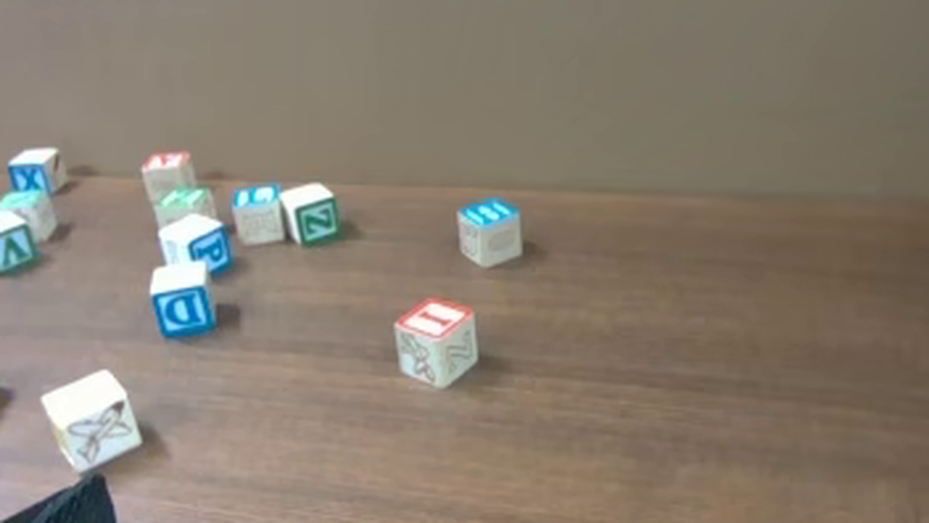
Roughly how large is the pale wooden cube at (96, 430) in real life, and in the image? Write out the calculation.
Physical size ≈ 3.9 cm
Opposite edges: (75, 381), (110, 461)
Apparent size = √((110 - 75)² + (461 - 381)²) = 87 px
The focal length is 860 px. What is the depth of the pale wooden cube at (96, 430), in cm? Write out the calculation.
Depth = focal length × physical size / apparent size = 860 × 3.9 / 87 = 38.6 cm
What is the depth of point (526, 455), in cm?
37.4
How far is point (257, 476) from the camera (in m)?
0.37
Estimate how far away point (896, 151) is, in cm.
57.9
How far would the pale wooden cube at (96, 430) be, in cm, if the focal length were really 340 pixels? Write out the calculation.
Depth = focal length × physical size / apparent size = 340 × 3.9 / 87 = 15.2 cm
